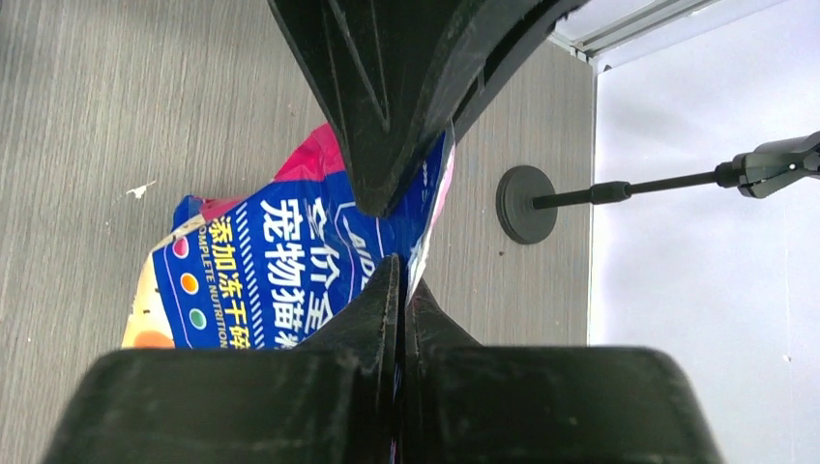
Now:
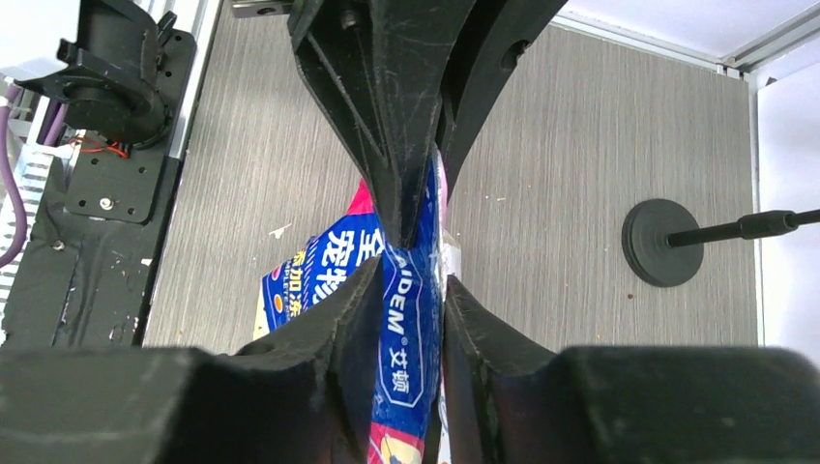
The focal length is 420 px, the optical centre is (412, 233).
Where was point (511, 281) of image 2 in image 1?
hidden
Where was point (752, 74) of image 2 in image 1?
[595, 60]
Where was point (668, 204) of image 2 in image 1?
[534, 170]
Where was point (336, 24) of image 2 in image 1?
moved
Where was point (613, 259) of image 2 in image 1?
[488, 220]
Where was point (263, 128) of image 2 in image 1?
[109, 56]
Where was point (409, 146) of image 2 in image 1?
moved
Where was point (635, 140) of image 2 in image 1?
[509, 110]
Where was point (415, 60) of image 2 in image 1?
moved
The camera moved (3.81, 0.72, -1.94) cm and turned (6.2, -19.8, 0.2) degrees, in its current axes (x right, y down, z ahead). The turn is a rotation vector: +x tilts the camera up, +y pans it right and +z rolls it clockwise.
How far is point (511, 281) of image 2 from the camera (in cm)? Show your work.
In image 1: hidden, so can't triangulate
Estimated depth: about 46.7 cm
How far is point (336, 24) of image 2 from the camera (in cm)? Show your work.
In image 1: it moved, so can't triangulate
Estimated depth: about 11.7 cm
